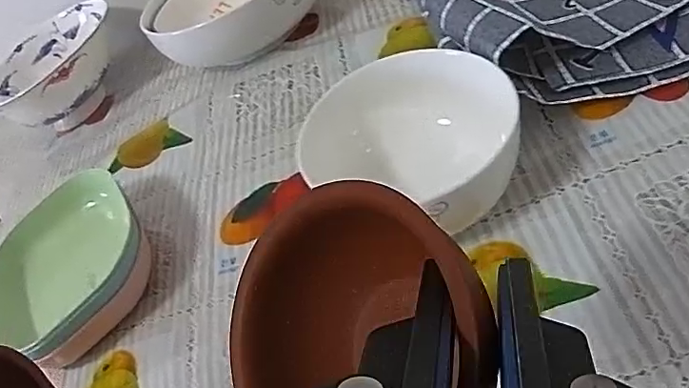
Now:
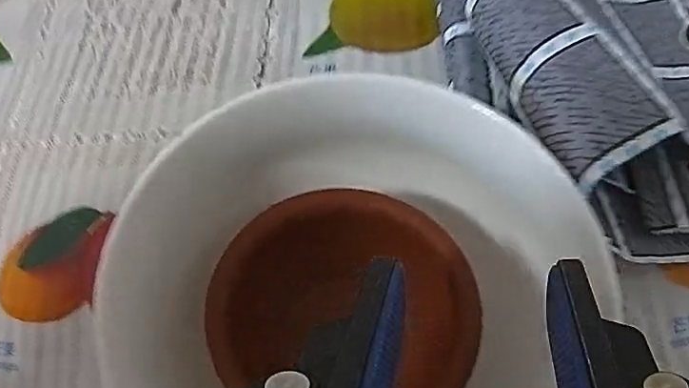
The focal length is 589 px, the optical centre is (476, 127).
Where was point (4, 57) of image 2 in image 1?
[186, 140]
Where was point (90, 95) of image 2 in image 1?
[254, 138]
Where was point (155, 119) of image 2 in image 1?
[297, 135]
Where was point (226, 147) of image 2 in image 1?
[343, 99]
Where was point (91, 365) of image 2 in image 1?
hidden
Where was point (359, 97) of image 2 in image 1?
[396, 65]
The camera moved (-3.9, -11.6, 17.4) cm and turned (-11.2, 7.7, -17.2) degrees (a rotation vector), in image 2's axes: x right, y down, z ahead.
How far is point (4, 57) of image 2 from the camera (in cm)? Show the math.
Match in image 1: (186, 140)
Lens distortion: too large to triangulate
Depth by eye ≈ 22.1 cm
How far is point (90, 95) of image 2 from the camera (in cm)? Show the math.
Match in image 1: (254, 138)
Lens distortion: too large to triangulate
Depth by eye ≈ 21.6 cm
